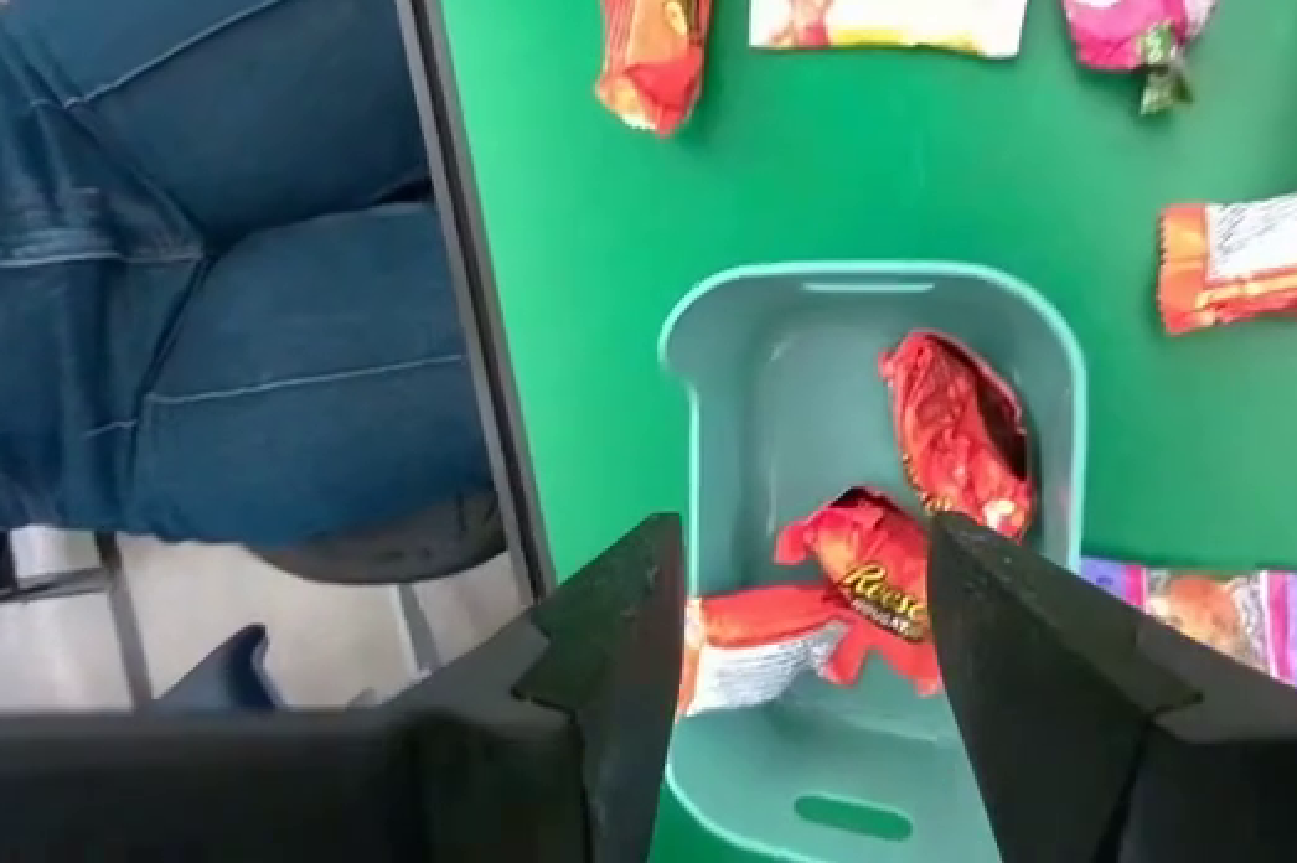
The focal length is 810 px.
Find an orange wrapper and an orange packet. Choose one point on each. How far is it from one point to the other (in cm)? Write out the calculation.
Orange wrapper: at (653, 80), depth ≈ 23.8 cm
Orange packet: at (765, 631), depth ≈ 22.8 cm
Difference across the image ≈ 16.3 cm
Depth difference = 23.8 − 22.8 = 1.0 cm
Total distance = √(difference across the image² + depth difference²) = √(16.3² + 1.0²) = 16.3 cm
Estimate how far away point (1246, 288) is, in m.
0.193
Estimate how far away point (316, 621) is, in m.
1.438
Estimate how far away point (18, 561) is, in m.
1.761
